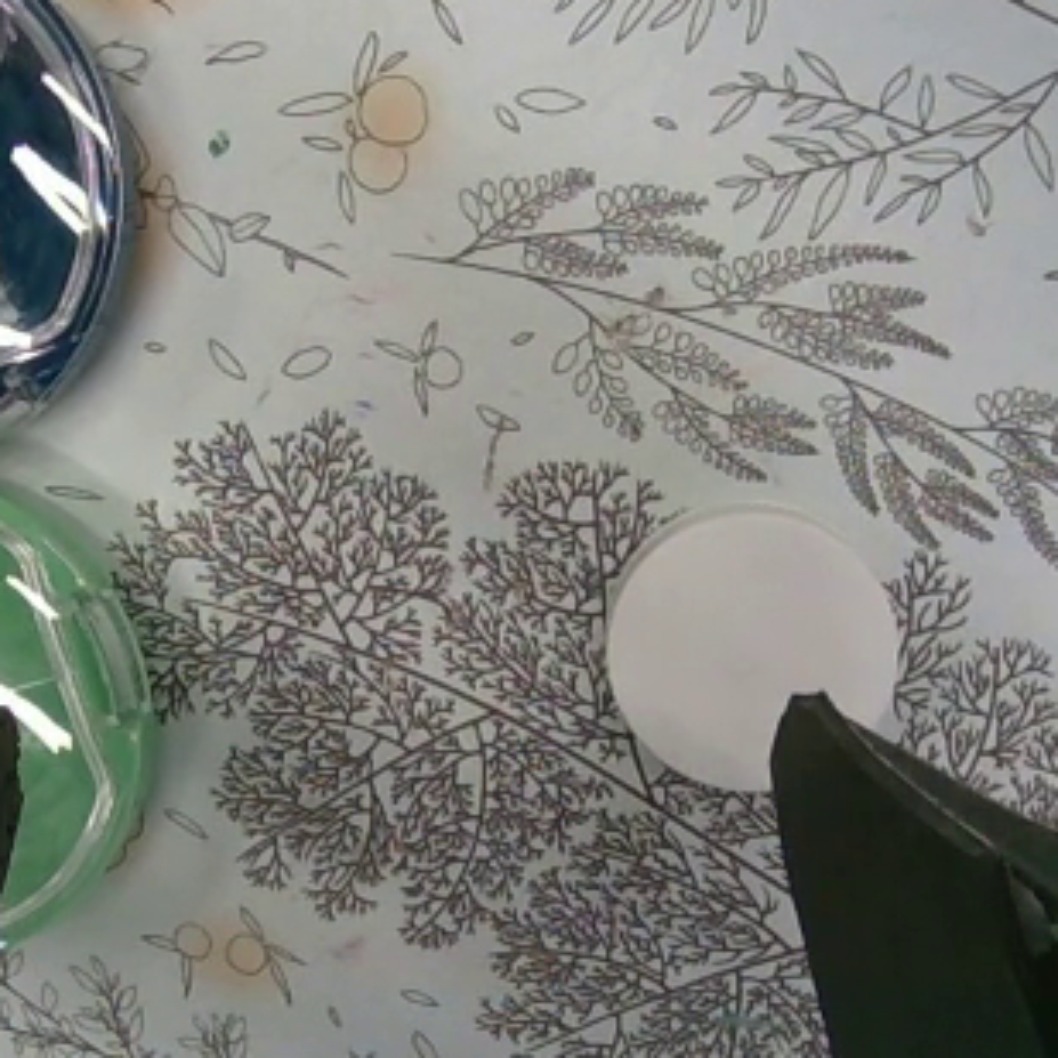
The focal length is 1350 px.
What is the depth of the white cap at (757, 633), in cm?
18.1
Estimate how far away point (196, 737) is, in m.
0.209
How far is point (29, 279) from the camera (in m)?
0.187
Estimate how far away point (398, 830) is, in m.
0.206
